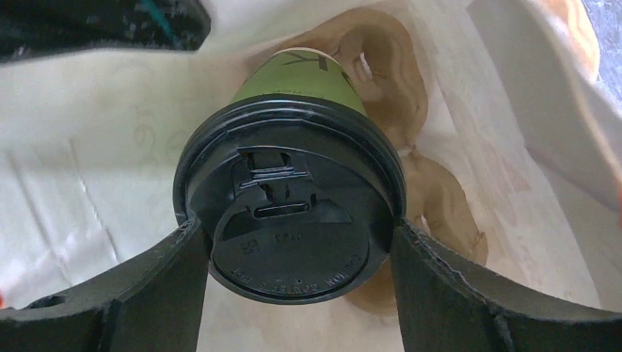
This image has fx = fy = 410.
> Tell me the distance from the viewpoint to the surface at (160, 103).
300 mm or so.
> how far is it the surface at (471, 322) to the surface at (95, 177)
Around 281 mm, point to point.
> the surface at (372, 304) vs the surface at (106, 289), which is further away
My answer is the surface at (372, 304).
> Which of the surface at (95, 177) or the surface at (471, 322) is the shorter distance from the camera?
Looks like the surface at (471, 322).
> Quick one: the surface at (43, 293) or the surface at (128, 344), which is farther out from the camera?
The surface at (43, 293) is the more distant one.
> Distance from the surface at (106, 289) to the surface at (128, 344)?
My estimate is 13 mm.
> Give the 3D distance separating the surface at (160, 103) and the surface at (43, 293).
Approximately 155 mm.
